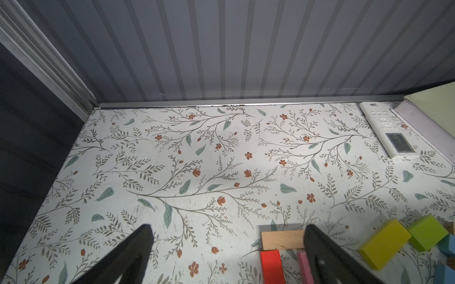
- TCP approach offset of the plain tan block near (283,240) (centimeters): 9.9
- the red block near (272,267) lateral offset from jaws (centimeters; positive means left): -6.7
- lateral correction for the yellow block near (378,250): right
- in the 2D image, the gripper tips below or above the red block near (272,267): above
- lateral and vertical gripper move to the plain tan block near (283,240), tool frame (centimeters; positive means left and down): -9.0, 16.1
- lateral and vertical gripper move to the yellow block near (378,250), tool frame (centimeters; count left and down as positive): -23.8, 16.9
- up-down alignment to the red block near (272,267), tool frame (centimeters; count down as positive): 17.6
